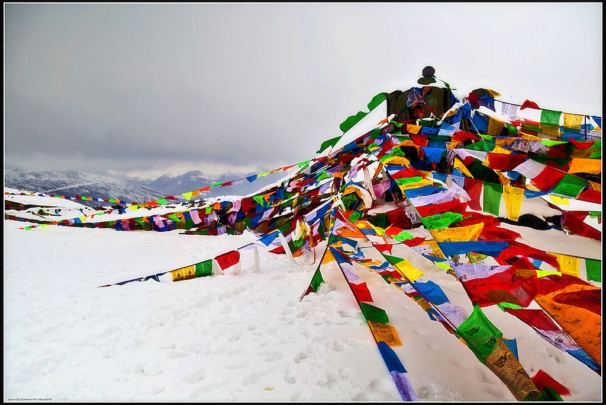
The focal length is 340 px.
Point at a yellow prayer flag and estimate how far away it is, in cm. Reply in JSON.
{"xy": [458, 233], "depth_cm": 228.0}
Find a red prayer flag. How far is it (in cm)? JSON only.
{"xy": [534, 319], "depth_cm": 181.9}
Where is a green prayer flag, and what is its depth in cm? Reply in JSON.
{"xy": [479, 334], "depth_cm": 182.6}
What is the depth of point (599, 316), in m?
1.692
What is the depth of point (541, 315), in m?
1.836
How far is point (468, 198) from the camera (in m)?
2.654
